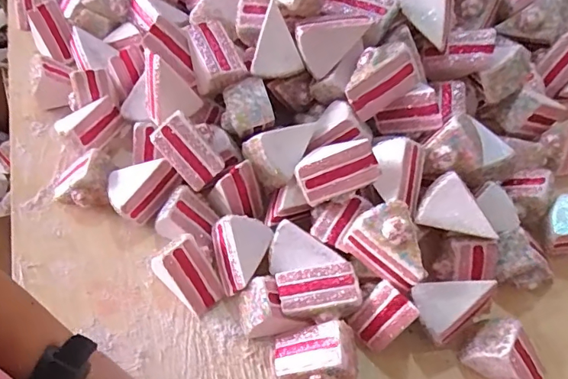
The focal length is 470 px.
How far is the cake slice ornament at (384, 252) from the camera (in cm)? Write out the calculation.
Edge pixels: (352, 223), (426, 279)
True span ≈ 10.1 cm
Apparent span = √((426 − 352)² + (279 − 223)²) = 93 px
Depth = focal length × true span ÷ apparent span = 470 × 10.1 ÷ 93 = 51.0 cm
